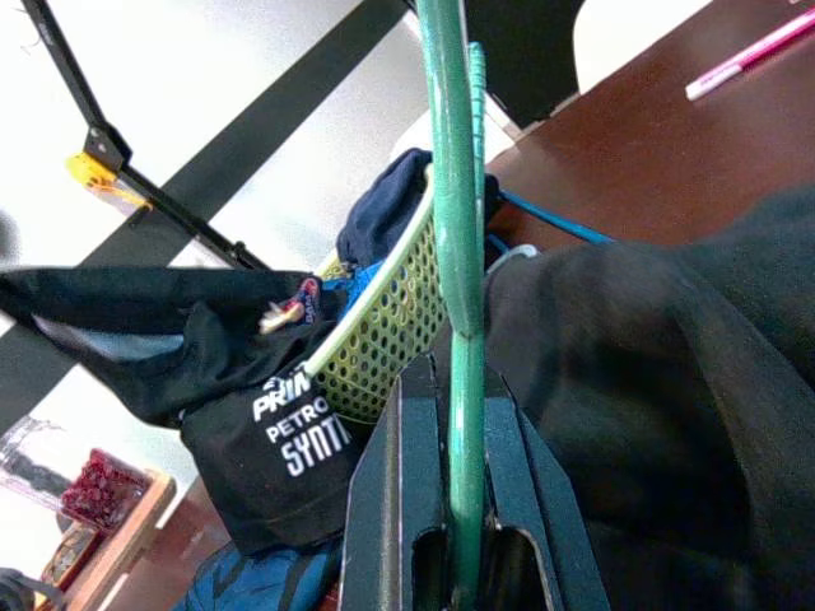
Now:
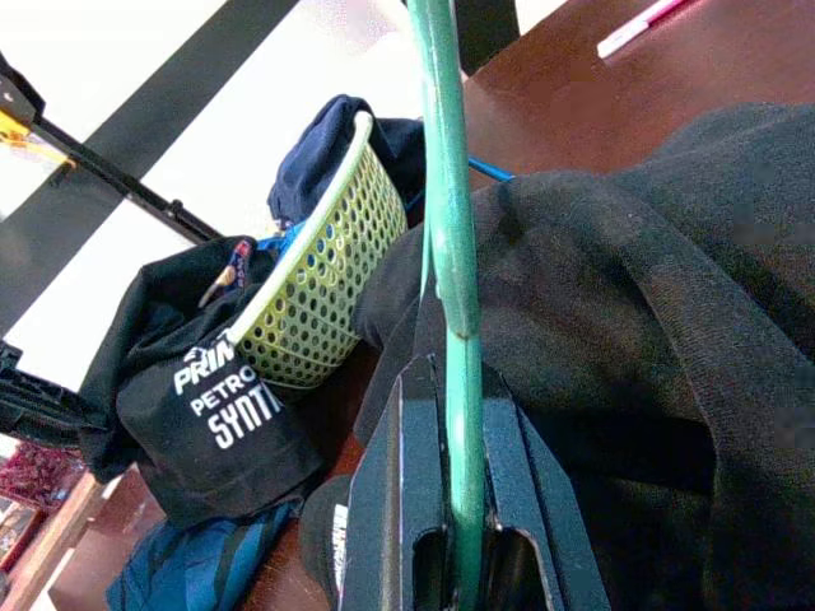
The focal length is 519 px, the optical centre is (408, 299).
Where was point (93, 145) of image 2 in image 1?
[169, 189]
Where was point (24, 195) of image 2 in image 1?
[106, 234]
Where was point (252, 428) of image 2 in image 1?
[322, 457]
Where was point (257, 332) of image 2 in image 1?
[331, 366]
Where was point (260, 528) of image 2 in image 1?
[323, 559]
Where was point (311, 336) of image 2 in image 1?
[380, 373]
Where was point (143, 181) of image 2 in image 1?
[210, 223]
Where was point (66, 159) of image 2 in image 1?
[145, 203]
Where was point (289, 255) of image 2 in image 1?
[365, 294]
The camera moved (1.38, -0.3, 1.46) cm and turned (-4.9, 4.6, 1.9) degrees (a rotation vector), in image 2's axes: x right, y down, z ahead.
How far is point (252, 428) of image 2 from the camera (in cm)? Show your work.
Same point in image 1: (322, 457)
Lens distortion: small
With the camera's turn undone = (322, 457) rotated by (4.9, -4.6, -1.9) degrees = (286, 415)
Parallax in x = 286 - 252 = 34 px
Pixels from centre = 286 - 408 = -122 px
Depth = (focal length · move right - pixels from centre · move ahead) / parallax = (519 · 1.38 - (-122) · 1.46) / 34 = (716.22 - (-178.12)) / 34 = 894.34 / 34 = 26.3 cm
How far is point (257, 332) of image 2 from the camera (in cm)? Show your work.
Same point in image 1: (331, 366)
Lens distortion: small
With the camera's turn undone = (331, 366) rotated by (4.9, -4.6, -1.9) degrees = (290, 325)
Parallax in x = 290 - 257 = 33 px
Pixels from centre = 290 - 408 = -118 px
Depth = (focal length · move right - pixels from centre · move ahead) / parallax = (519 · 1.38 - (-118) · 1.46) / 33 = (716.22 - (-172.28)) / 33 = 888.5 / 33 = 26.9 cm
